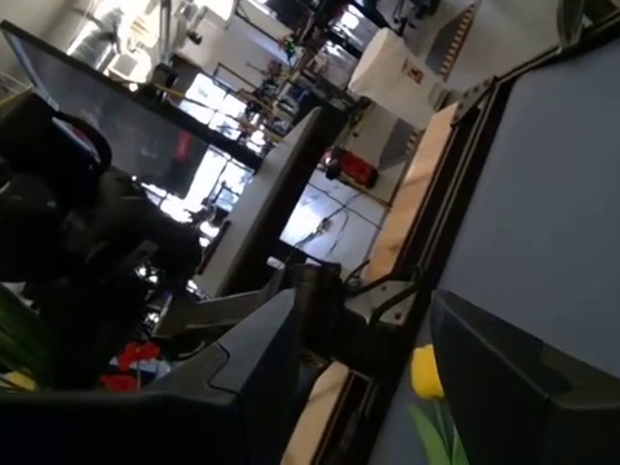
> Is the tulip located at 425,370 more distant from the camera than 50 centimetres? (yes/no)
No.
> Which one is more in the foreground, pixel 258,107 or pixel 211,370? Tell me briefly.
Pixel 211,370, it seems.
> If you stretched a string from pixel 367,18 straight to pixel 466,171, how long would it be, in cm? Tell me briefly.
Best guess: 443.9 centimetres.
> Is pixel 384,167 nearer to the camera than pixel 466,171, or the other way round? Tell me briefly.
Going with pixel 466,171.
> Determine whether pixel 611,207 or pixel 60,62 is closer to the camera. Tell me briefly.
Pixel 611,207, I think.
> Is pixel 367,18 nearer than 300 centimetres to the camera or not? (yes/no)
No.
